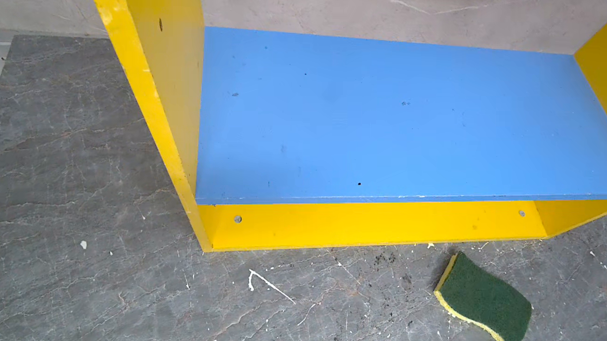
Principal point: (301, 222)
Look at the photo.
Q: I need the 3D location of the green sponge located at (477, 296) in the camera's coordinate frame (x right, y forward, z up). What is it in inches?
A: (8.9, 15.8, -4.0)
